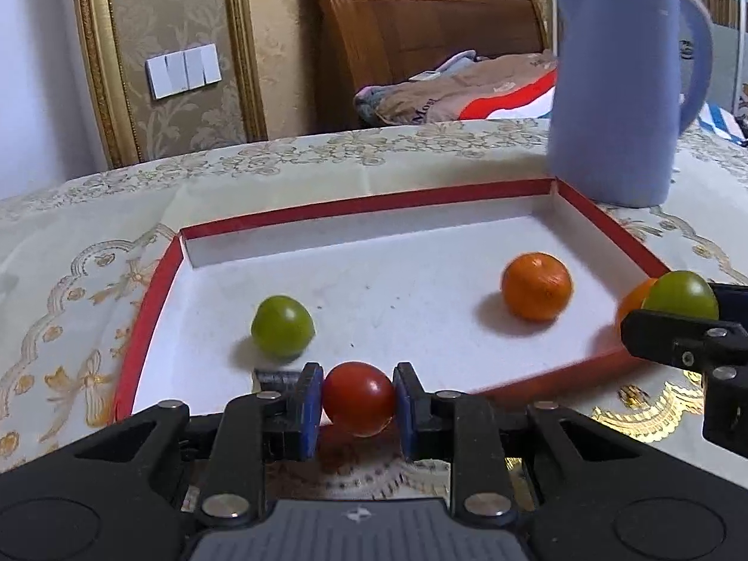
Query: Pick the farther one: the tall blue kettle or the red tray.
(A) the tall blue kettle (B) the red tray
Result: A
Query: I'd like to know the width of the small green fruit.
(A) 16 mm (B) 35 mm (C) 74 mm
Result: B
Query: Which is nearer to us in this shot, the red tomato or the bed headboard?
(A) the bed headboard (B) the red tomato
Result: B
